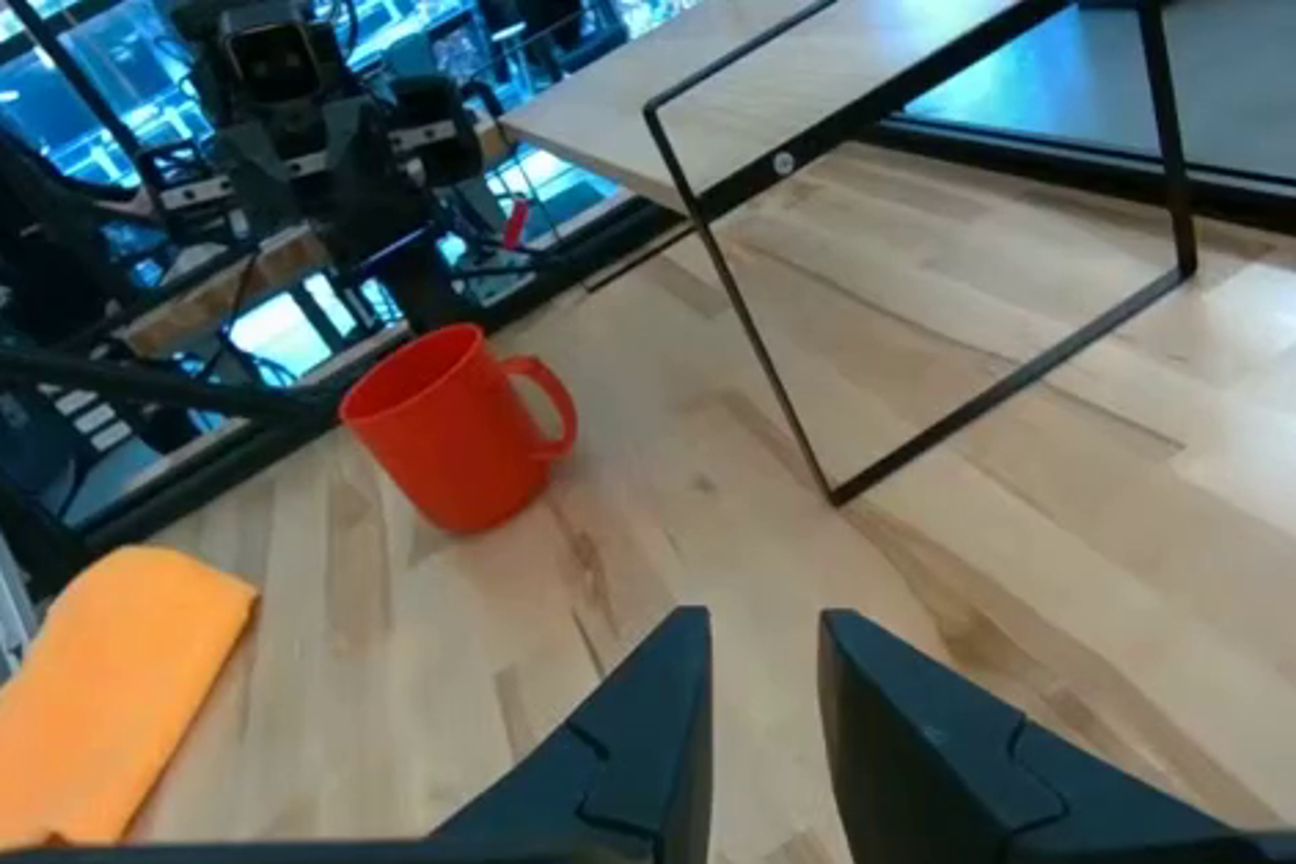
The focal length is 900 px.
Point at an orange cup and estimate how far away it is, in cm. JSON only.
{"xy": [433, 411], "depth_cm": 45.4}
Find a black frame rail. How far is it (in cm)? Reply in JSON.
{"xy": [884, 105], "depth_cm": 32.2}
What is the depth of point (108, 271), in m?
1.889
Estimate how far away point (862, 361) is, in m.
0.471
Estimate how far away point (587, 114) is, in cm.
50.5
